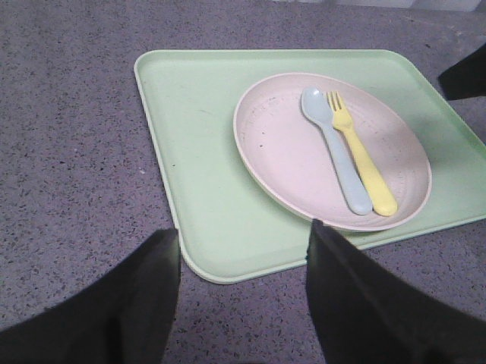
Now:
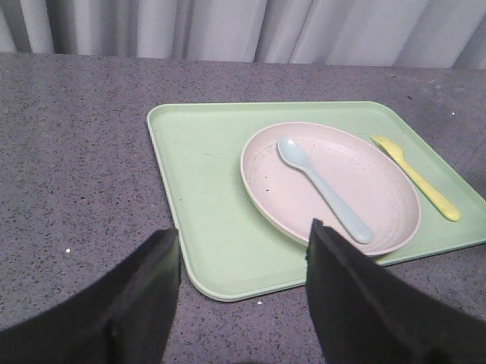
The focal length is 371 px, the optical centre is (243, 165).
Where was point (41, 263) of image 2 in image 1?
[15, 240]
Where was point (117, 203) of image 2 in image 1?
[101, 169]
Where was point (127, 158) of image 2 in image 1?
[113, 115]
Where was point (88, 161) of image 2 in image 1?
[67, 117]
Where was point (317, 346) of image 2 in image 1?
hidden
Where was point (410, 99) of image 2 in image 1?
[428, 48]
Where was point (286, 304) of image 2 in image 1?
[289, 285]
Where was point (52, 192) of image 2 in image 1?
[26, 155]
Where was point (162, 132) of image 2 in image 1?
[153, 84]
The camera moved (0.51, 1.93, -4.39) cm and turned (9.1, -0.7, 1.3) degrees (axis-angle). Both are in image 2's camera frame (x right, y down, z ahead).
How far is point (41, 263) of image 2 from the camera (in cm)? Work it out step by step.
Same point in image 1: (15, 240)
Lens distortion: small
With the camera's turn undone = (15, 240) rotated by (-9.1, 0.7, -1.3) degrees = (13, 309)
Parallax in y = 309 - 263 = 46 px
Pixels from centre = 309 - 165 = 144 px
Depth = (focal length · move down - pixels from centre · move ahead) / parallax = (371 · 1.93 - 144 · (-4.39)) / 46 = (716.03 - (-632.16)) / 46 = 1348.19 / 46 = 29.3 cm
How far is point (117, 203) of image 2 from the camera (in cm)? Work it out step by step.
Same point in image 1: (101, 169)
Lens distortion: small
With the camera's turn undone = (101, 169) rotated by (-9.1, 0.7, -1.3) degrees = (105, 232)
Parallax in y = 232 - 203 = 29 px
Pixels from centre = 232 - 165 = 67 px
Depth = (focal length · move down - pixels from centre · move ahead) / parallax = (371 · 1.93 - 67 · (-4.39)) / 29 = (716.03 - (-294.13)) / 29 = 1010.16 / 29 = 34.8 cm
